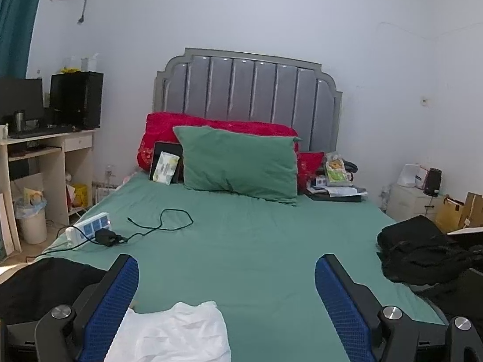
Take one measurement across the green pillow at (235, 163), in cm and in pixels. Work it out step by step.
True size ≈ 60.0 cm
Opposite edges: (183, 157), (297, 171)
Size in the image = √((297 − 183)² + (171 − 157)²) = 115 px
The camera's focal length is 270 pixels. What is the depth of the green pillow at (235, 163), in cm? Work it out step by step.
Distance from the camera = focal length × true size ÷ size in the image = 270 × 60.0 ÷ 115 = 140.9 cm
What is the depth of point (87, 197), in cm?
188.0
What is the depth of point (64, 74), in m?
1.609
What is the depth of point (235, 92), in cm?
187.1
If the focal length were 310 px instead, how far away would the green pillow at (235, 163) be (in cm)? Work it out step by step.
Distance from the camera = focal length × true size ÷ size in the image = 310 × 60.0 ÷ 115 = 161.7 cm
